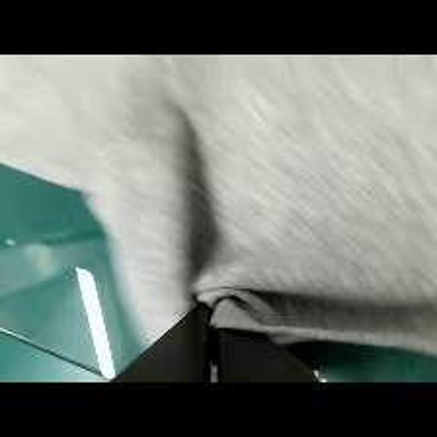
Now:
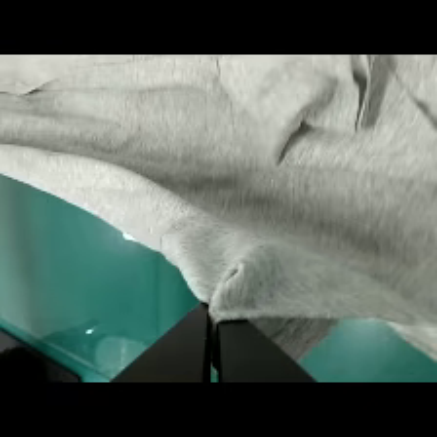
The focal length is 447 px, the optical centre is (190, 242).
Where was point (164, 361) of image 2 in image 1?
on the gripper
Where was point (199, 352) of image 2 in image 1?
on the gripper
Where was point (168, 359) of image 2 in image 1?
on the gripper
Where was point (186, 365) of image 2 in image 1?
on the gripper
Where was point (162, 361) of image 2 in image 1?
on the gripper
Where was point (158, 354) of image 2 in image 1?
on the gripper
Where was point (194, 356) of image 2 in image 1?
on the gripper
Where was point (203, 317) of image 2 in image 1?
on the gripper
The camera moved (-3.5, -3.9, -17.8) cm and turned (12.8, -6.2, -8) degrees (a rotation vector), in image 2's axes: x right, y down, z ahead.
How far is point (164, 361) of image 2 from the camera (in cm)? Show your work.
Match in image 1: it moves with the camera, so can't triangulate
Depth by eye ≈ 11.5 cm
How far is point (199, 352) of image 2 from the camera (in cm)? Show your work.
Match in image 1: it moves with the camera, so can't triangulate
Depth by eye ≈ 12.4 cm
